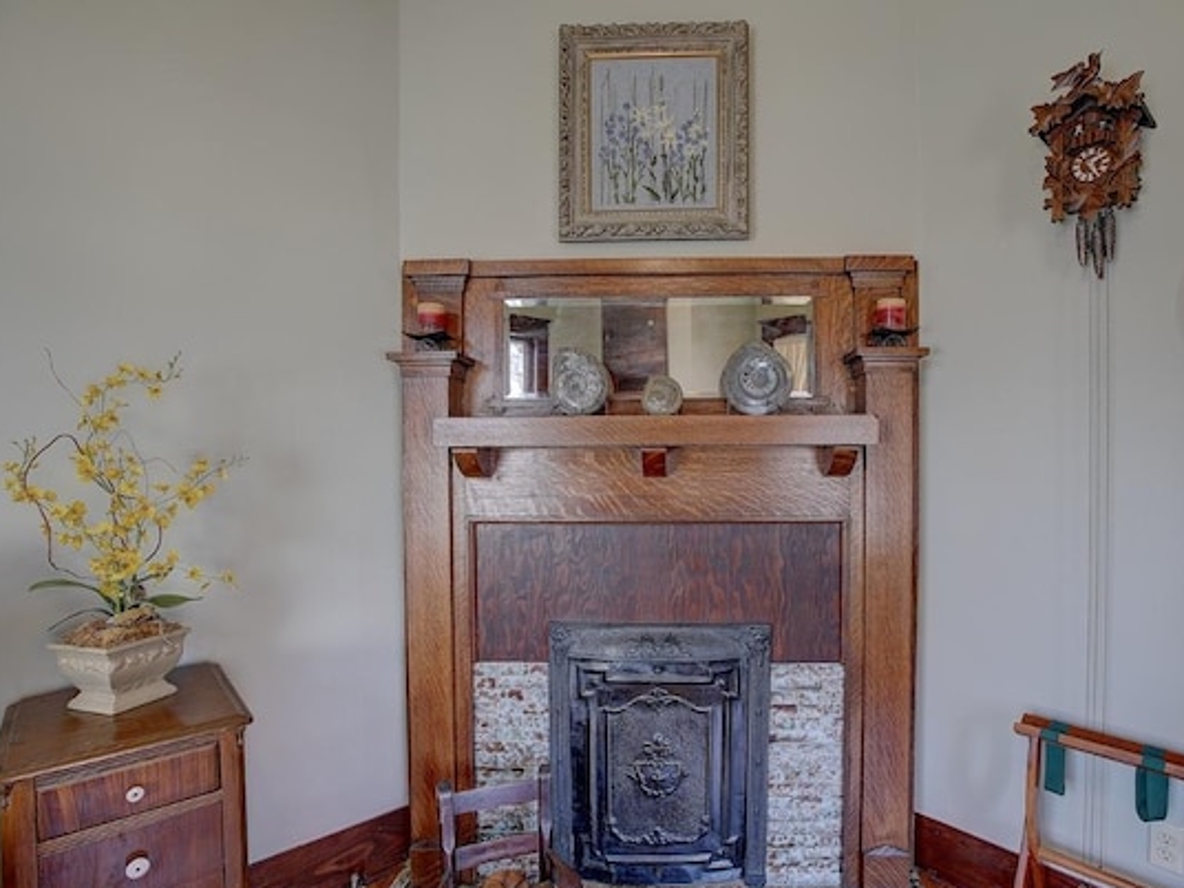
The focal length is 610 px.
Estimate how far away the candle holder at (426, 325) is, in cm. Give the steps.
Edge pixels: (403, 333), (453, 333)
True size ~ 15.7 cm
Size in the image = 453 - 403 = 50 px
Depth = focal length * true size / size in the image = 610 * 15.7 / 50 = 191.5 cm
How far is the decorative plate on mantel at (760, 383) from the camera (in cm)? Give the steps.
Edge pixels: (755, 341), (755, 415)
True size ~ 24.0 cm
Size in the image = 415 - 341 = 74 px
Depth = focal length * true size / size in the image = 610 * 24.0 / 74 = 197.8 cm
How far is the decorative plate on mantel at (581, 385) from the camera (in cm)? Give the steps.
Edge pixels: (574, 348), (574, 415)
True size ~ 21.8 cm
Size in the image = 415 - 348 = 67 px
Depth = focal length * true size / size in the image = 610 * 21.8 / 67 = 198.5 cm
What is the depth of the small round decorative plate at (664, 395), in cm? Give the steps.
Edge pixels: (641, 395), (683, 395)
True size ~ 13.7 cm
Size in the image = 683 - 641 = 42 px
Depth = focal length * true size / size in the image = 610 * 13.7 / 42 = 199.0 cm
